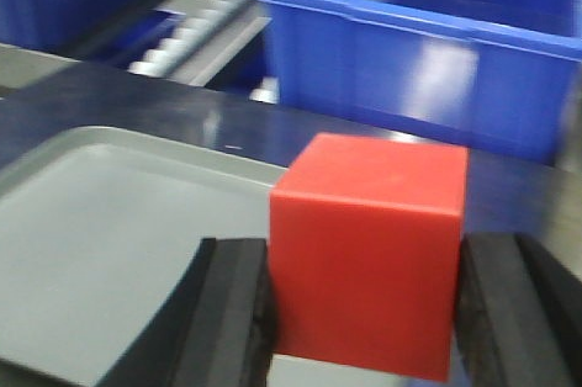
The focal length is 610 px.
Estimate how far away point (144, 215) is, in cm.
49.1
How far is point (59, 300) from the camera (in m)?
0.409
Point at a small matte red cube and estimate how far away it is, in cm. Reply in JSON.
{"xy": [370, 245], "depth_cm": 10.7}
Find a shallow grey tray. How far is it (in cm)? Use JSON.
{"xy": [69, 245], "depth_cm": 45.4}
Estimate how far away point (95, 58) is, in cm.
87.1
